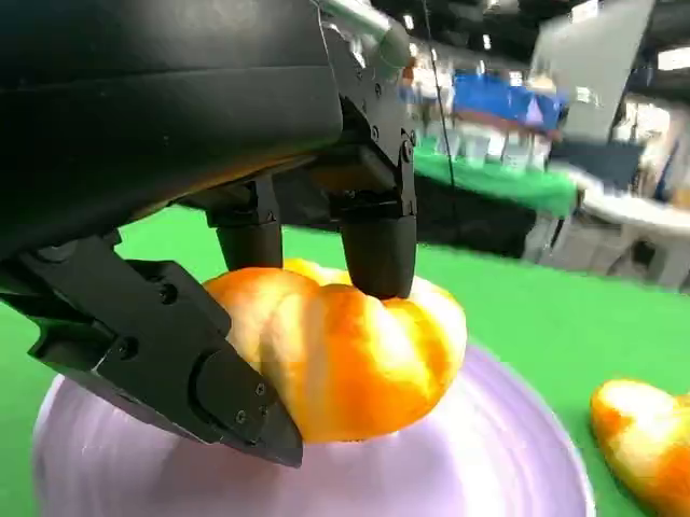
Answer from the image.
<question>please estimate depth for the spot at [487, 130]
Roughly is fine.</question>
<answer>0.91 m.</answer>
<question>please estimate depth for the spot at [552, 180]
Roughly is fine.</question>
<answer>0.85 m.</answer>
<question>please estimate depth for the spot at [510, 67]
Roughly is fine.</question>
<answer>4.07 m.</answer>
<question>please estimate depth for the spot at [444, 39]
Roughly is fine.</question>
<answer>3.99 m.</answer>
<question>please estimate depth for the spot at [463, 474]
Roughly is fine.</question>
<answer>0.17 m.</answer>
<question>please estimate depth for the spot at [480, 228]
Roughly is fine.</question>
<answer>0.86 m.</answer>
